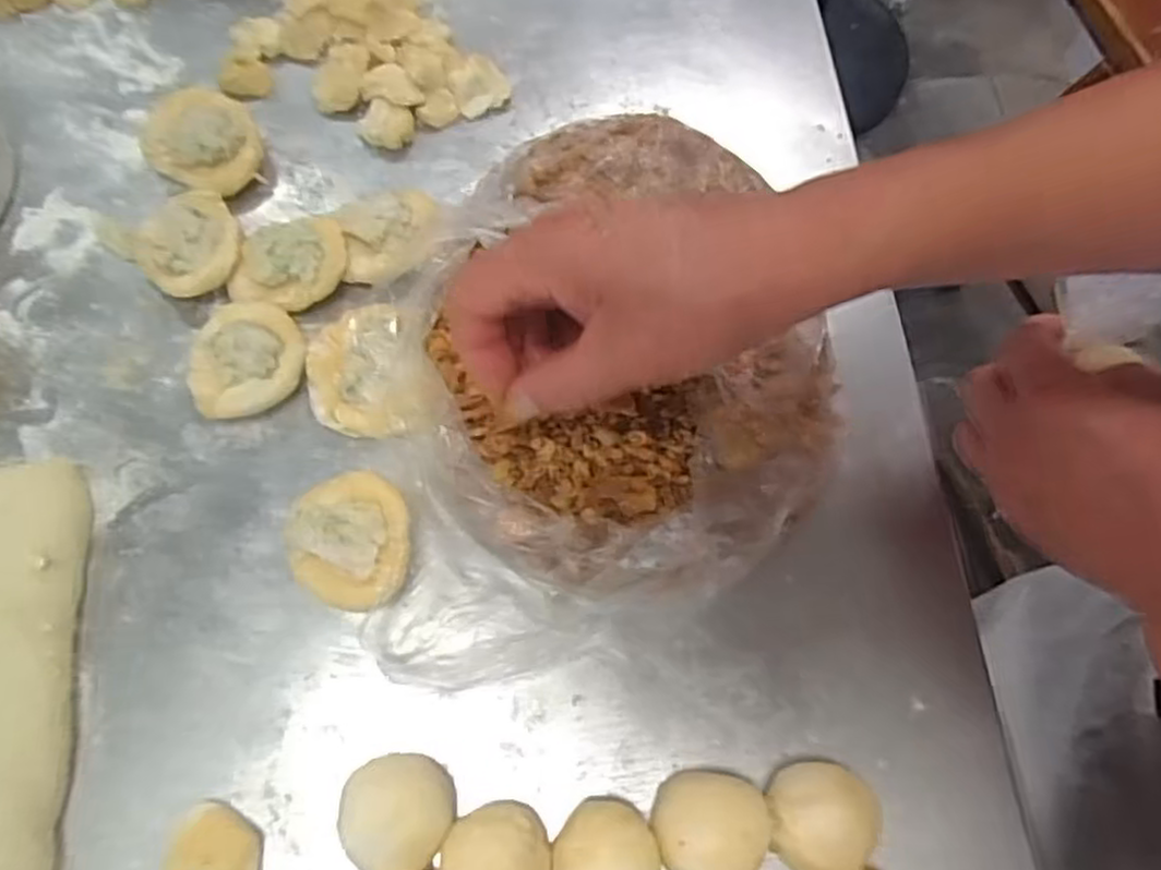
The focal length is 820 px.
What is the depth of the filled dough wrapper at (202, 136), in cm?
43.9
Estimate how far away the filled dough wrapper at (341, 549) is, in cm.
36.2
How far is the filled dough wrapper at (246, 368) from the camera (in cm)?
39.2
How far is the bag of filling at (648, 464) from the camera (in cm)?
37.3
